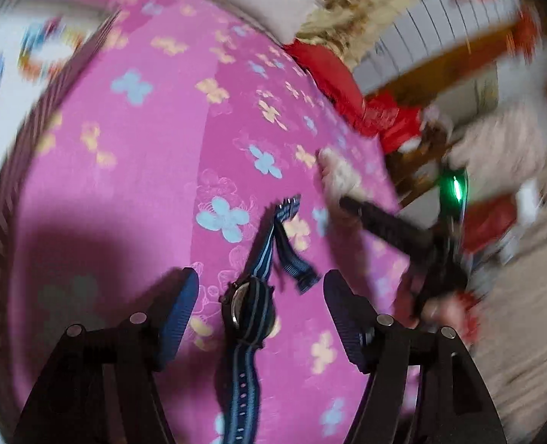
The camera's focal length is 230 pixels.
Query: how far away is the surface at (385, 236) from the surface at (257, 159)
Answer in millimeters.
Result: roughly 147 millimeters
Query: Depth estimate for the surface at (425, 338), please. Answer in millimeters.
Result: The surface at (425, 338) sits about 67 millimeters away.
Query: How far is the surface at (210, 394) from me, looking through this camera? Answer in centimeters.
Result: Roughly 10.6 centimeters.
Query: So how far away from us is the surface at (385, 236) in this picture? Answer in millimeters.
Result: The surface at (385, 236) sits about 212 millimeters away.
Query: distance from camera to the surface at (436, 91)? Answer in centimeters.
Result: Estimated at 105.5 centimeters.
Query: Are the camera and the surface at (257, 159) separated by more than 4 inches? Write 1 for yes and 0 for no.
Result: 1
